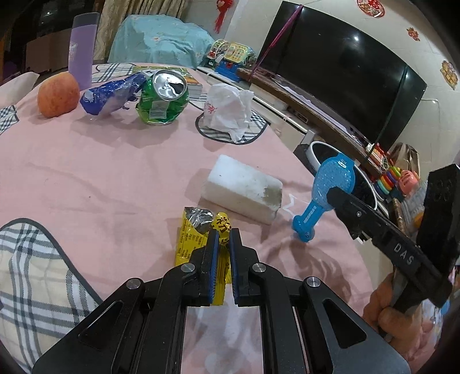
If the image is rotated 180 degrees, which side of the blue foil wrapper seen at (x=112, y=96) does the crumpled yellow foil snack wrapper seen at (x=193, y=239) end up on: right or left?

left

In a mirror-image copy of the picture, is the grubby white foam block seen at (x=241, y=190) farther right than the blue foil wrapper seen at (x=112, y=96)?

no

